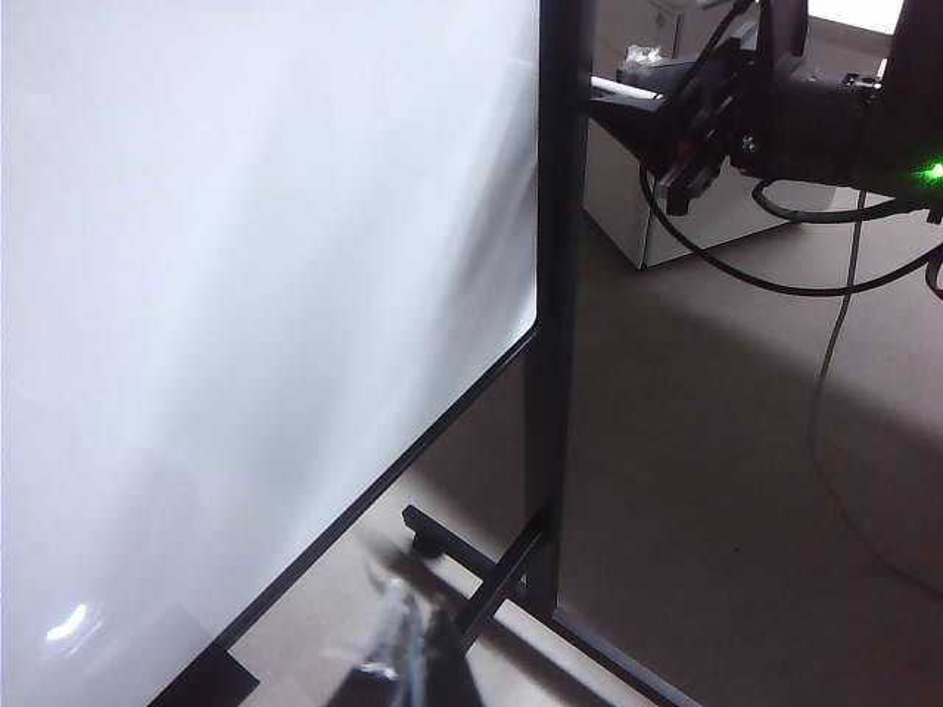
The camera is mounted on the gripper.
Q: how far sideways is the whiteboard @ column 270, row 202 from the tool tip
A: Left: 8.2 cm
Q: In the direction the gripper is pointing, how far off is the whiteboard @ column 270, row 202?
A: Around 20.9 cm
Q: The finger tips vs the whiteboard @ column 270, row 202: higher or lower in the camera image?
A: Lower
